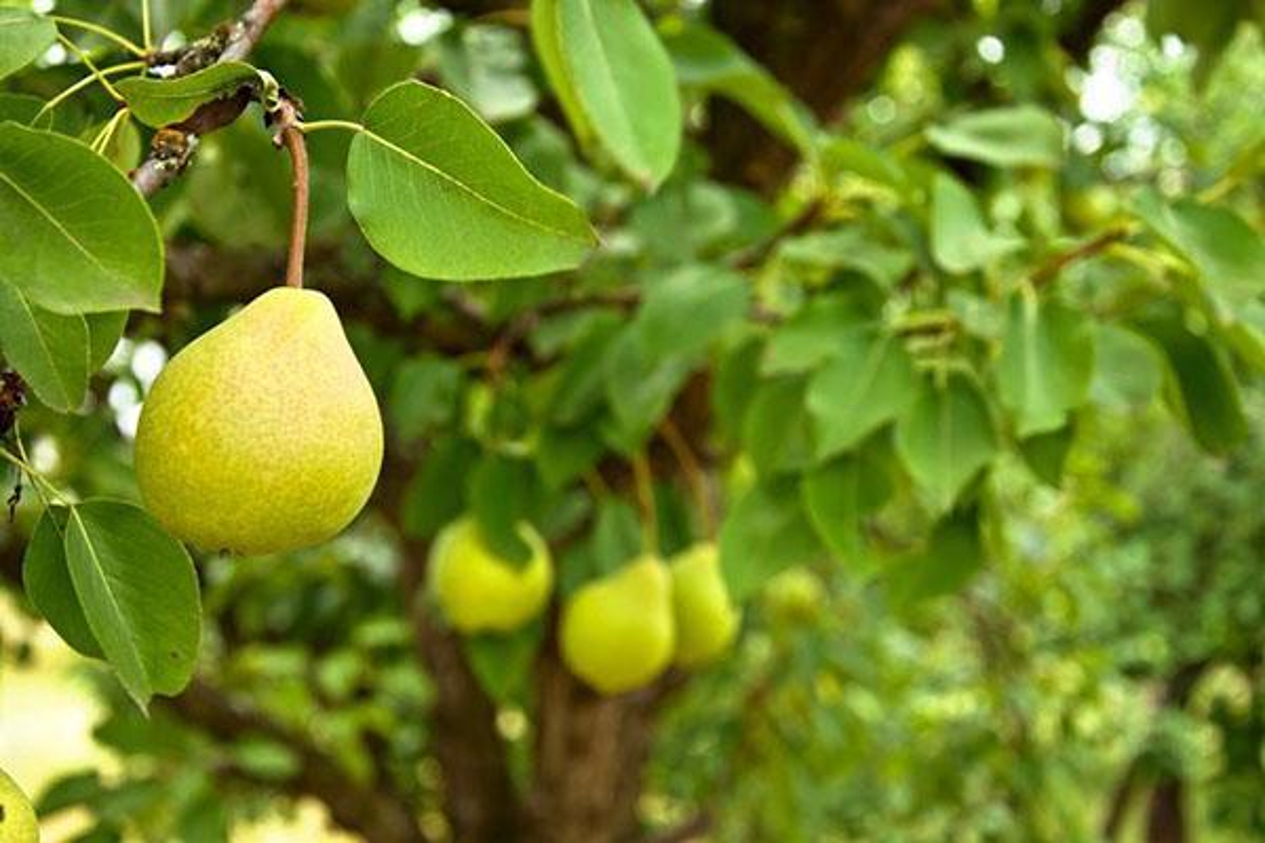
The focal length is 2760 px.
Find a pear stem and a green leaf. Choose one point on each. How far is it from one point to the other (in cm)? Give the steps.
Pear stem: at (300, 188), depth ~ 81.0 cm
Green leaf: at (454, 194), depth ~ 85.6 cm
Gap in the image plane ~ 4.2 cm
Depth gap = 85.6 - 81.0 = 4.6 cm
Distance = sqrt(gap in the image plane**2 + depth gap**2) = sqrt(4.2**2 + 4.6**2) = 6.2 cm
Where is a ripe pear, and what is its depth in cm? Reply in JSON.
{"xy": [262, 430], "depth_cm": 80.3}
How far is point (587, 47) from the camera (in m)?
0.992
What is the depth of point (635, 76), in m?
1.028
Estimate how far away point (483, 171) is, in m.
0.853
